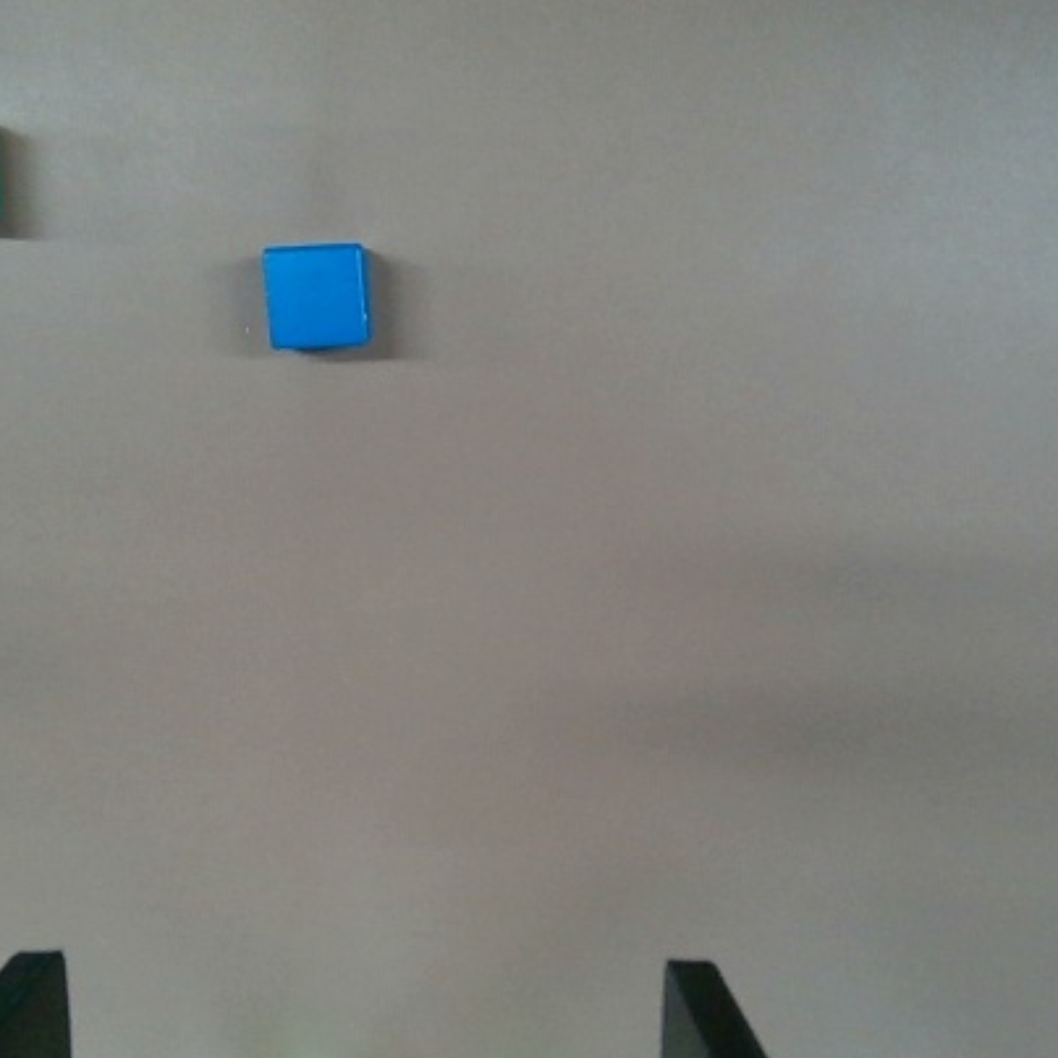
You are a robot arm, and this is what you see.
- Does the blue cube near [318, 281] span more than 0.08 m in width?
- no
- If we moved the blue cube near [318, 281] instead of the camera, which way sideways would it need to go to be horizontally centred in the photo?
- right
